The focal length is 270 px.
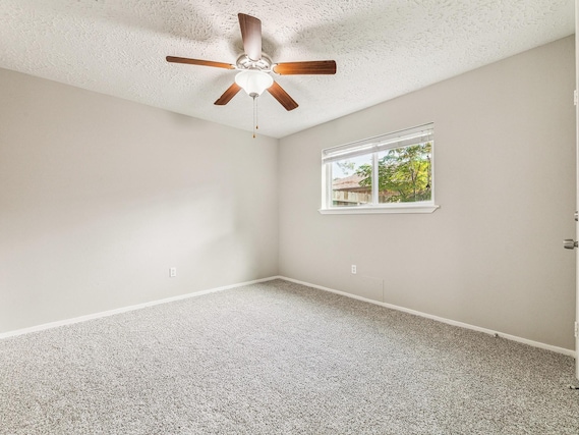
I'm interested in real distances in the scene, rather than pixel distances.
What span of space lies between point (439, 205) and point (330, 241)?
4.68 feet

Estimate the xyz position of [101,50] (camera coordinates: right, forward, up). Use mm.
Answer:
(-1456, 2089, 1290)

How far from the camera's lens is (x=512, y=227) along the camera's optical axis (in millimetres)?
2218

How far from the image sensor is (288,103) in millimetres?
2402

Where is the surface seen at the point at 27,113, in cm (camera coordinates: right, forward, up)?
(-234, 241, 93)

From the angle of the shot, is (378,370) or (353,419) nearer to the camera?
(353,419)

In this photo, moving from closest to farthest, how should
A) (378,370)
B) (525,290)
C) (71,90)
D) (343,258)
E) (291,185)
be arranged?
1. (378,370)
2. (525,290)
3. (71,90)
4. (343,258)
5. (291,185)

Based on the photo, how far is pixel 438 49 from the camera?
6.94 feet

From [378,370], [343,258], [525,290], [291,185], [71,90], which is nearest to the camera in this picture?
[378,370]

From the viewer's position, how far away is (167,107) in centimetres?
318

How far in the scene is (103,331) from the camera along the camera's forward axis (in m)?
2.39

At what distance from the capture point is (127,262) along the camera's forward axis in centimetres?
296

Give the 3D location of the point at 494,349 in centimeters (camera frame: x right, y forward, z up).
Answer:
(152, 207, -98)

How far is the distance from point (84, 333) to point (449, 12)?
12.0 ft

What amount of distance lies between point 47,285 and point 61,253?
308 mm

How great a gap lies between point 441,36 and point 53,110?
3353mm

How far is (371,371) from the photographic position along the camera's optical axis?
5.92 feet

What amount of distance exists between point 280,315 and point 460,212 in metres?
1.96

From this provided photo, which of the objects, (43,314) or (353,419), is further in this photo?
(43,314)

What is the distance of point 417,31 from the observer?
191 cm

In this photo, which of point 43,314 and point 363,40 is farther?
point 43,314

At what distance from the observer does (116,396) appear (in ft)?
5.05

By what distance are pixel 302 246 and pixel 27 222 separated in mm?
3037
